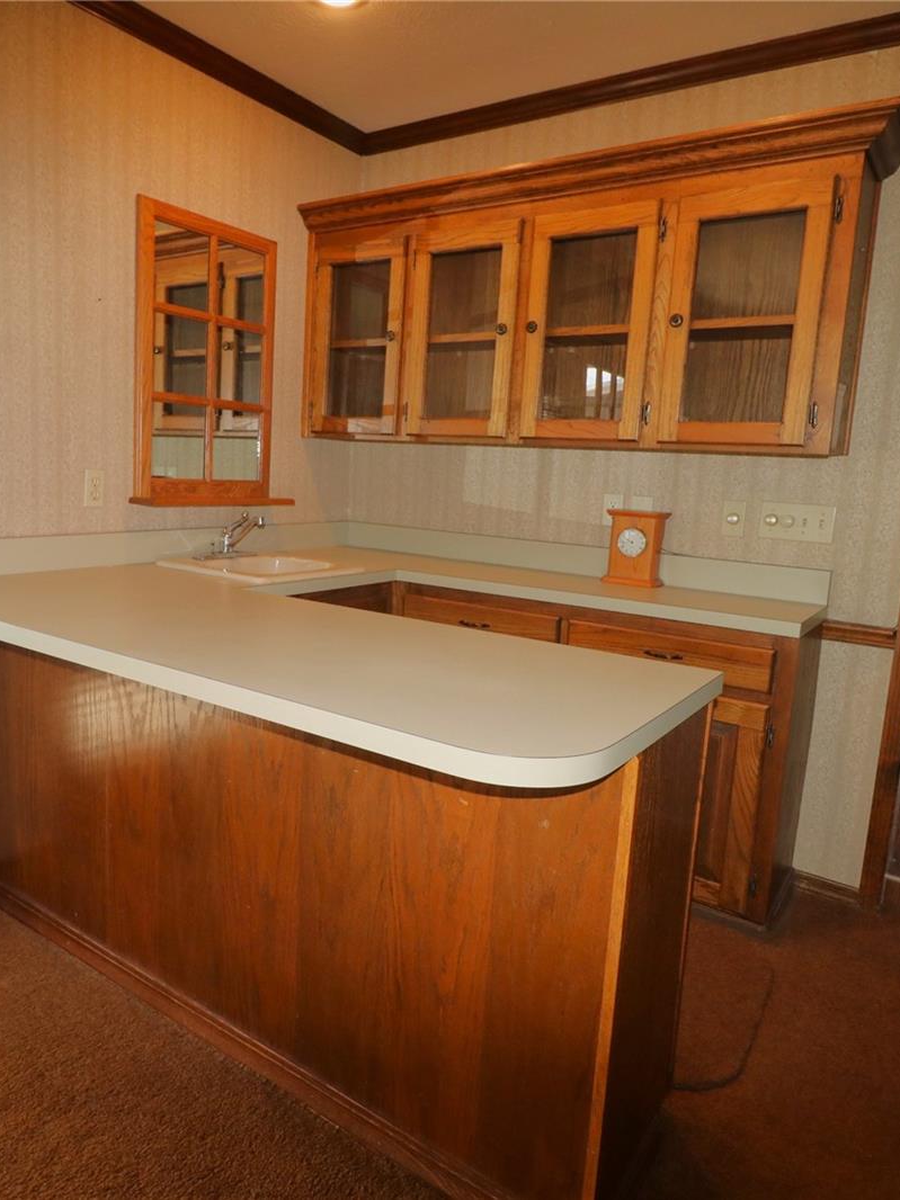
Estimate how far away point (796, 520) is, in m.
2.484
